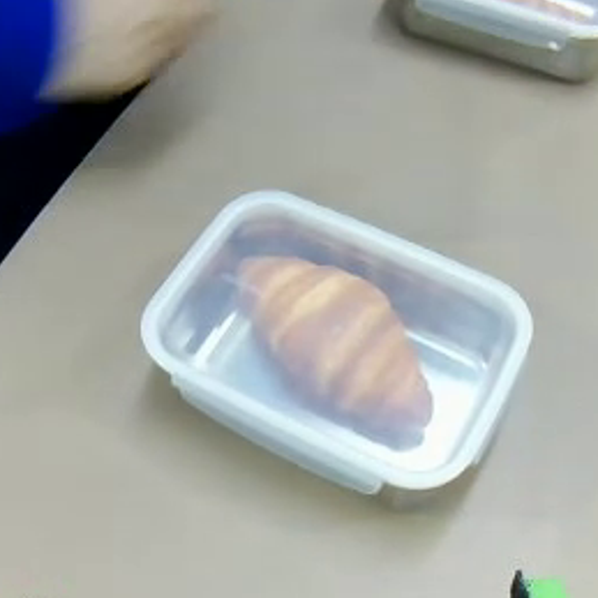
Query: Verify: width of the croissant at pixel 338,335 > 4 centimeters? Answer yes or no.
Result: yes
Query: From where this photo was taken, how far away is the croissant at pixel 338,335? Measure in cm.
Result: That's 45.8 centimeters.
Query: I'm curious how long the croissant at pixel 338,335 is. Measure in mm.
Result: Around 129 millimeters long.
